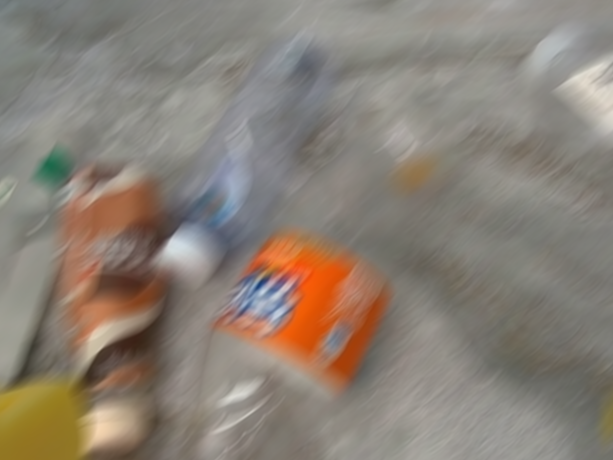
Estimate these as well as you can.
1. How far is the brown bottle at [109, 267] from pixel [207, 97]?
19.6 cm.
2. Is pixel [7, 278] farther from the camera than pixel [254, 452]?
Yes.
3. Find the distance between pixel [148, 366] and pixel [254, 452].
9.1 cm.
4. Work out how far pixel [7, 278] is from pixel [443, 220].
27.0 cm.
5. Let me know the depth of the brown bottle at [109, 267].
30.8 cm.
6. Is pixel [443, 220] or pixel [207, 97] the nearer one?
Pixel [443, 220].
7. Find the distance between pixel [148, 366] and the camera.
31.1 cm.
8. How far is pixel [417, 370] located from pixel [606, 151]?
16.9 cm.
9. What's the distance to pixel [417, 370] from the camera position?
27.2 cm.
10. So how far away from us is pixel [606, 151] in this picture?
30.0 cm.
